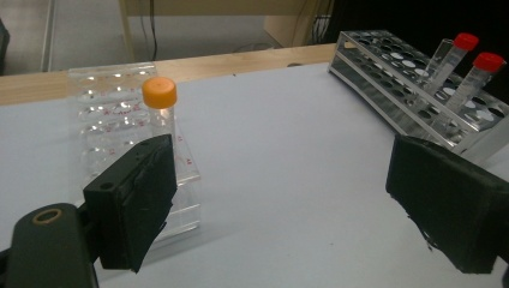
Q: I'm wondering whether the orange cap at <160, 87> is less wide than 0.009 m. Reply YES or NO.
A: NO.
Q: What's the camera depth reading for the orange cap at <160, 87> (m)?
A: The distance from the camera to the orange cap at <160, 87> is 0.162 m.
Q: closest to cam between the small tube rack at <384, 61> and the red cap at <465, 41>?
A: Comparing how far the small tube rack at <384, 61> and the red cap at <465, 41> are from the camera, the nearer is the red cap.
